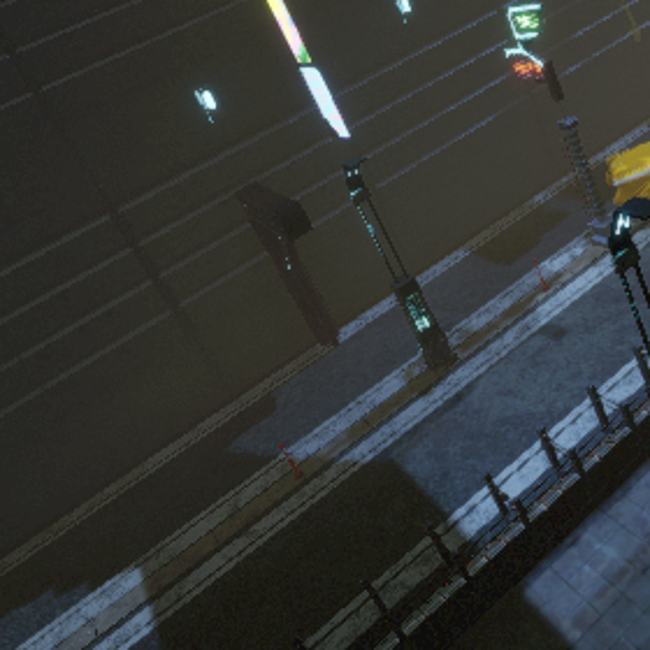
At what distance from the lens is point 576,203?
69.2ft

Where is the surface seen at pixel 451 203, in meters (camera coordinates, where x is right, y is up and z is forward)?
(3.85, 3.74, 22.00)

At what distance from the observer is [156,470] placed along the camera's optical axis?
20386 millimetres

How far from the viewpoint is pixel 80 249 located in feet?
61.5

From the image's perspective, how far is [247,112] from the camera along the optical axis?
1915 centimetres

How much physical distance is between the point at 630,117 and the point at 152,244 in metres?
15.9

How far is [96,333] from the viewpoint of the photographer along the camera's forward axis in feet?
63.9

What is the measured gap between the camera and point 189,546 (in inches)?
681

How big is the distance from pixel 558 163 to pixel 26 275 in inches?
602

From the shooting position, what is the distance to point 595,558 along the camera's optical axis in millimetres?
11724

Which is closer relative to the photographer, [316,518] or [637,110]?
[316,518]

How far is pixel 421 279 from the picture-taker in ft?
71.7

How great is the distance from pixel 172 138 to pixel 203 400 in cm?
692

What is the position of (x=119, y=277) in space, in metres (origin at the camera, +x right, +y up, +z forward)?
(-4.72, 1.34, 19.25)

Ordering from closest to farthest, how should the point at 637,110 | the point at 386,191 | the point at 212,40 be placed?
1. the point at 212,40
2. the point at 386,191
3. the point at 637,110

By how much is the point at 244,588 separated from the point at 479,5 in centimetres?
1598

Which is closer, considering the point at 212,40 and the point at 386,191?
the point at 212,40

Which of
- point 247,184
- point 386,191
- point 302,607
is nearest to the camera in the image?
point 302,607

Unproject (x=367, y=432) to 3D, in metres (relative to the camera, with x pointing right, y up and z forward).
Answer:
(1.08, -2.24, 17.25)

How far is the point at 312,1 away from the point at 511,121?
7.15 meters

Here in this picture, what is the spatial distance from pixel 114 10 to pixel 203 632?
1298 centimetres

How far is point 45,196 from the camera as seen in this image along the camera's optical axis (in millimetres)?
18304
